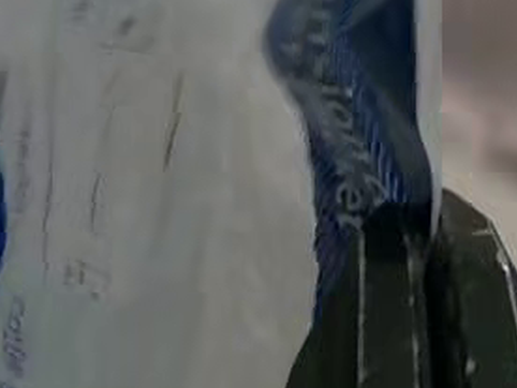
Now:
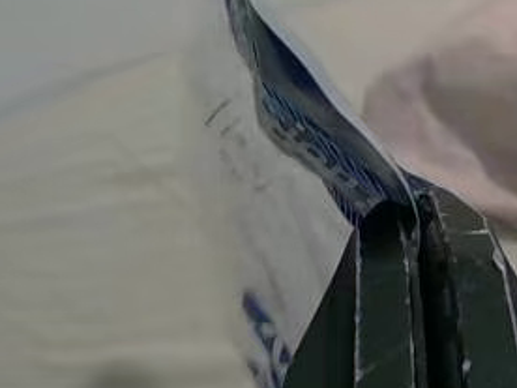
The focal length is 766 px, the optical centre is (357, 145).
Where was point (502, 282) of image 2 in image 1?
on the gripper
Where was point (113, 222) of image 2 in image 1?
out of view
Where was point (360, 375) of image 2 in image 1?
on the gripper
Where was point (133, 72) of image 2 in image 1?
out of view
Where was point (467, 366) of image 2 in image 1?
on the gripper
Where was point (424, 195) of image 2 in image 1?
on the gripper
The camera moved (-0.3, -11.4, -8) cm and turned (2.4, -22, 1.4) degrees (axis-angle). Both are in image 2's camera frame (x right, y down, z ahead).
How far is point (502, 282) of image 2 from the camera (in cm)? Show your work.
Same point in image 1: it moves with the camera, so can't triangulate
Depth by eye ≈ 8.1 cm
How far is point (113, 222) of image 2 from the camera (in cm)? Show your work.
Same point in image 1: out of view, so can't triangulate
Depth by eye ≈ 65.9 cm
